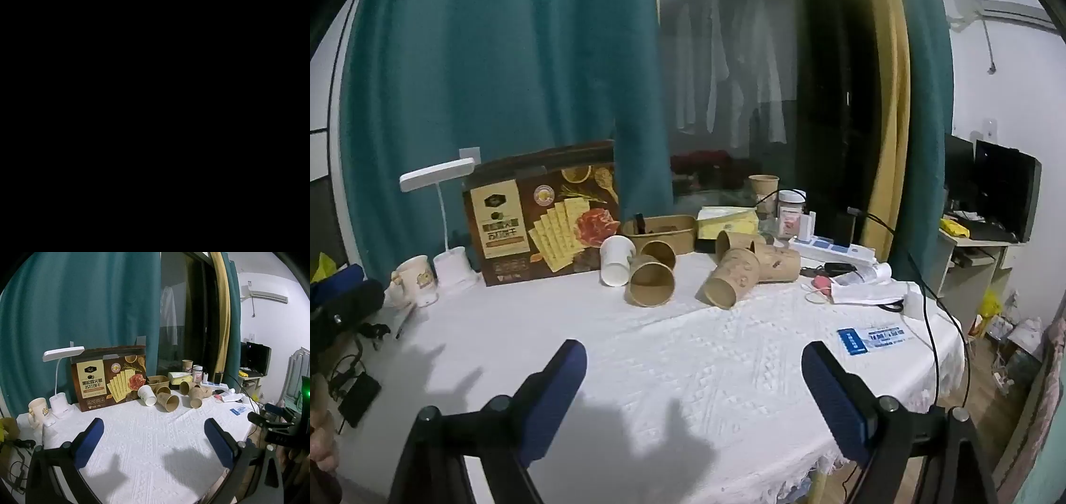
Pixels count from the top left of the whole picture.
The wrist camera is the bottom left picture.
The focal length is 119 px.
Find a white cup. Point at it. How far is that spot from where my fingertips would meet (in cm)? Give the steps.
Where the fingertips would meet: at (153, 415), depth ≈ 13.1 cm
White cup: at (146, 396), depth ≈ 51.8 cm
Forward = object depth − fingertip depth = 51.8 − 13.1 = 38.7 cm
Right of the fingertips ≈ -2.8 cm
Down from the fingertips ≈ 1.6 cm
Distance = √(forward² + right² + down²) = √(38.7² + (-2.8)² + 1.6²) = 38.8 cm
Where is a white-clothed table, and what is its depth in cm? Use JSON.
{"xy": [147, 442], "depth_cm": 33.3}
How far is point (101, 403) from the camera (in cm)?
48.6
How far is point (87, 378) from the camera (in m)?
0.424
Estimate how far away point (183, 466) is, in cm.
24.9
